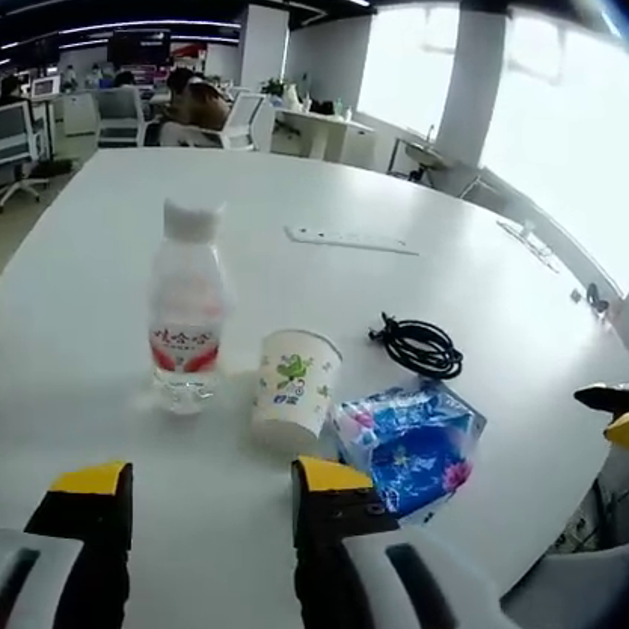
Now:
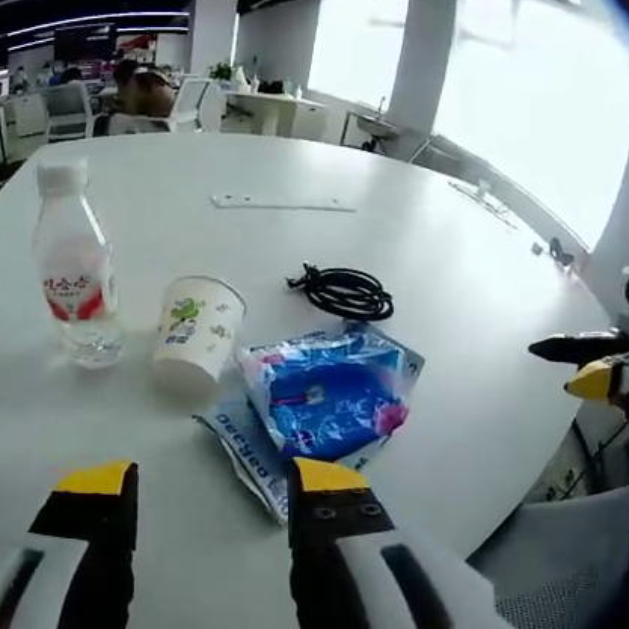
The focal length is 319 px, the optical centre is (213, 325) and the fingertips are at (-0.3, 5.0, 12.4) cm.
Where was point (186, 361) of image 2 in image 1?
[295, 423]
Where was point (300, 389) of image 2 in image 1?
[390, 450]
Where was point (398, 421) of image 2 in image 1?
[462, 479]
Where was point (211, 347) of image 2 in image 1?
[317, 408]
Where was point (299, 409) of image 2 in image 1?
[386, 469]
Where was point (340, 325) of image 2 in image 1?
[415, 381]
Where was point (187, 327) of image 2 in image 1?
[296, 387]
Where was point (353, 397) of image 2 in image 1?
[428, 456]
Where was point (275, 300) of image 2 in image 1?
[357, 352]
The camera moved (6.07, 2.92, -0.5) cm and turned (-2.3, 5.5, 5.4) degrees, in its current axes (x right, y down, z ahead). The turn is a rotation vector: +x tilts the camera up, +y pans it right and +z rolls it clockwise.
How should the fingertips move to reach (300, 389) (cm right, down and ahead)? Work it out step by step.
Same point in image 1: (390, 450)
Lens distortion: too large to triangulate
Depth: about 22.7 cm
Right of the camera: about 6.5 cm
Down from the camera: about 4.8 cm
From the fingertips = (right, down, depth) - fingertips = (6.5, 4.8, 22.7) - (-0.3, 5.0, 12.4) = (6.8, -0.2, 10.3) cm
Between the fingers? no
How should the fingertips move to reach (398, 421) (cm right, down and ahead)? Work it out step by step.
Same point in image 1: (462, 479)
Lens distortion: too large to triangulate
Depth: about 22.6 cm
Right of the camera: about 15.5 cm
Down from the camera: about 8.1 cm
From the fingertips = (right, down, depth) - fingertips = (15.5, 8.1, 22.6) - (-0.3, 5.0, 12.4) = (15.8, 3.1, 10.2) cm
Between the fingers? no
